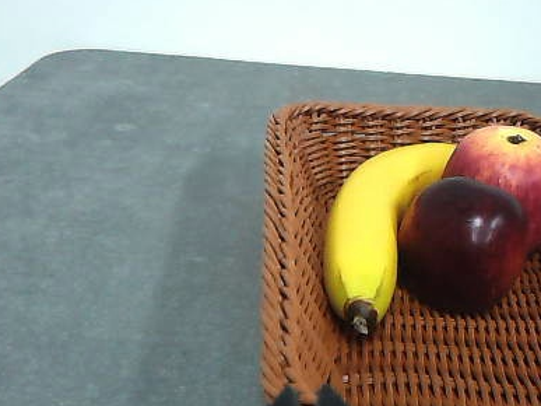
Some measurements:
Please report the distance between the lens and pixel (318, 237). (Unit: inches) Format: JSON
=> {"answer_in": 13.7}
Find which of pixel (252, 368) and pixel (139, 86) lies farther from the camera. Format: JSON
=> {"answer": "pixel (139, 86)"}
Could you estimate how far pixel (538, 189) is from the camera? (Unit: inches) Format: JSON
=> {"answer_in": 13.1}
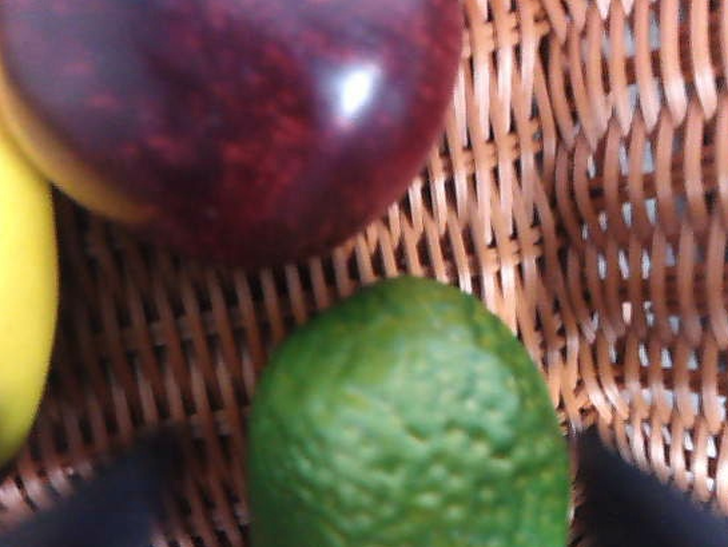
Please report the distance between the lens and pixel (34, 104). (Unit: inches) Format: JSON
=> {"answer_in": 2.9}
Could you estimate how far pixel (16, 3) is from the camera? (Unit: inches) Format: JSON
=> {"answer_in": 2.8}
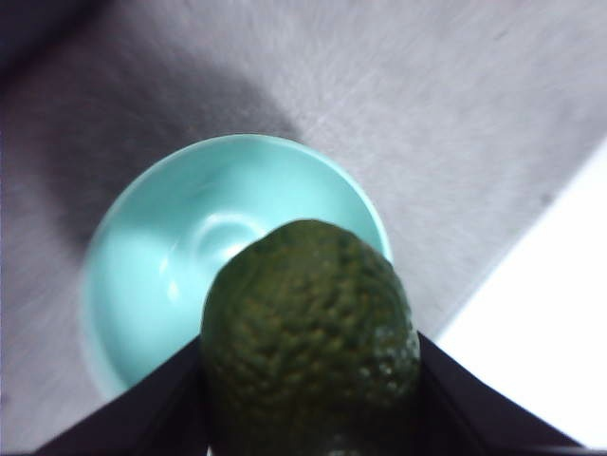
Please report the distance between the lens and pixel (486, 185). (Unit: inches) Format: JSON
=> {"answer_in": 10.6}
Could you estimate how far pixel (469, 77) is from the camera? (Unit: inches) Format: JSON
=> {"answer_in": 10.2}
